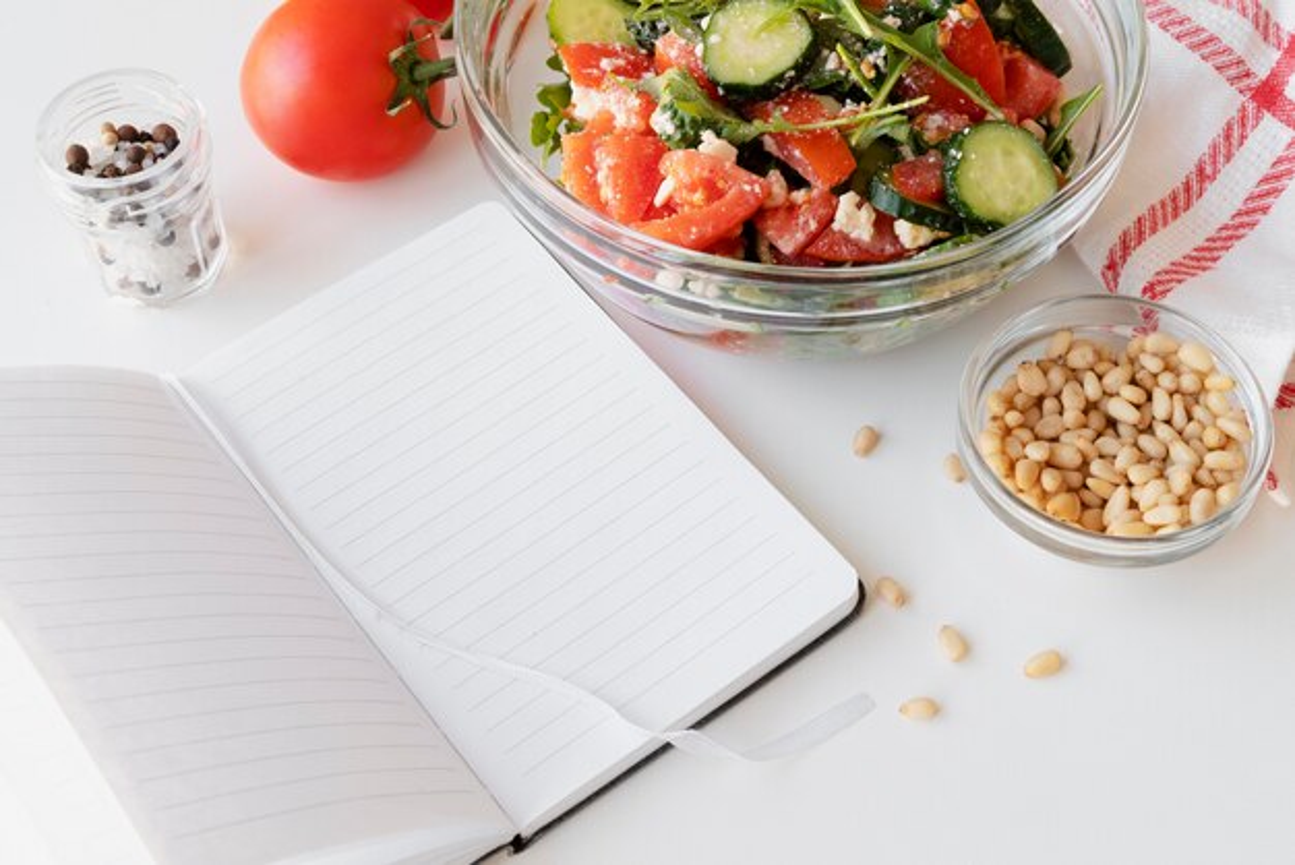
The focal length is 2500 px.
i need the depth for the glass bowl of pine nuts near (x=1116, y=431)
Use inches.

30

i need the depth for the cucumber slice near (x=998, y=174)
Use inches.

29

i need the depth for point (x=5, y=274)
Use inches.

33

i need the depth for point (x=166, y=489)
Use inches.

29

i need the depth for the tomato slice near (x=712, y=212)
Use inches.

29

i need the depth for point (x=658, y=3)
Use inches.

31

